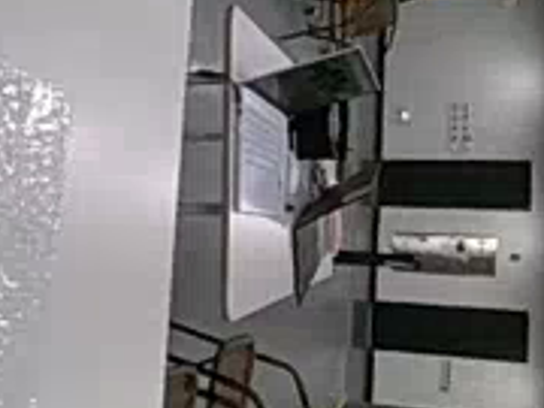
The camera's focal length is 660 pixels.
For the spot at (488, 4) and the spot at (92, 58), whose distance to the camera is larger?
spot at (488, 4)
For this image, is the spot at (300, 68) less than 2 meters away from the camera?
Yes.
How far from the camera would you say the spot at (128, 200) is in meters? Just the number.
0.58
